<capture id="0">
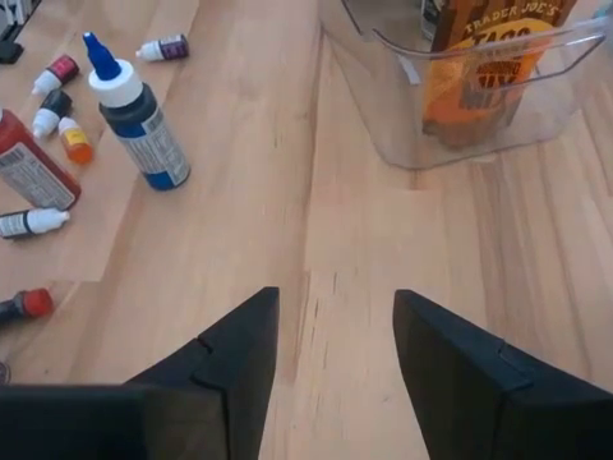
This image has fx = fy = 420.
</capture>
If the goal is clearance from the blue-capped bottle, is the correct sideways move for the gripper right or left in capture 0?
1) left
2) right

2

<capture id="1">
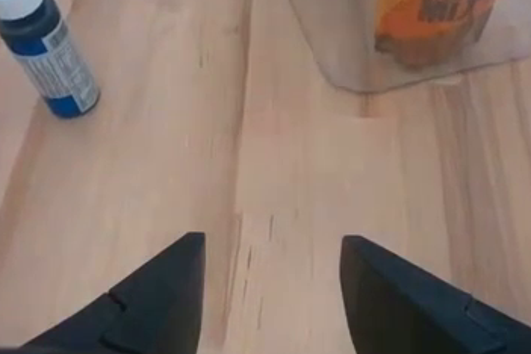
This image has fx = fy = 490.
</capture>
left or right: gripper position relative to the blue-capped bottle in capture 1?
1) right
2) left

1

